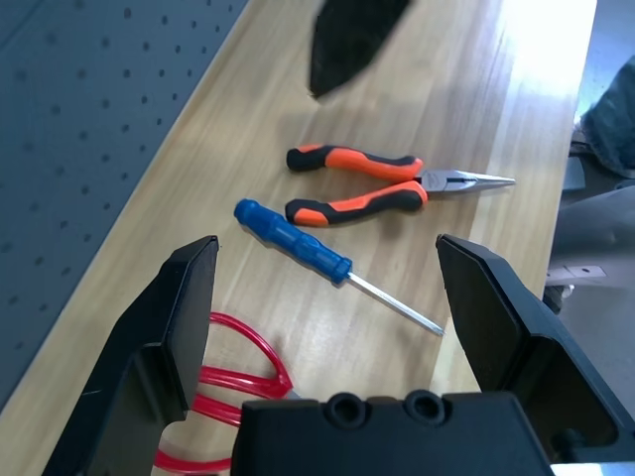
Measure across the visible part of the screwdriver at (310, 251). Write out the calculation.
Real size ~ 16.0 cm
Edge pixels: (236, 207), (443, 330)
Apparent size = sqrt((443 - 236)**2 + (330 - 207)**2) = 241 px
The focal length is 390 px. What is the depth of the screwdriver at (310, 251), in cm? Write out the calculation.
Distance from the camera = focal length * real size / apparent size = 390 * 16.0 / 241 = 25.9 cm
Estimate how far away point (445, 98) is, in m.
0.32
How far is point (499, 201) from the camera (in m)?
0.28
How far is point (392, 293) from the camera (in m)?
0.26
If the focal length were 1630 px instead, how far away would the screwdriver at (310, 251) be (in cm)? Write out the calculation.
Distance from the camera = focal length * real size / apparent size = 1630 * 16.0 / 241 = 108.2 cm
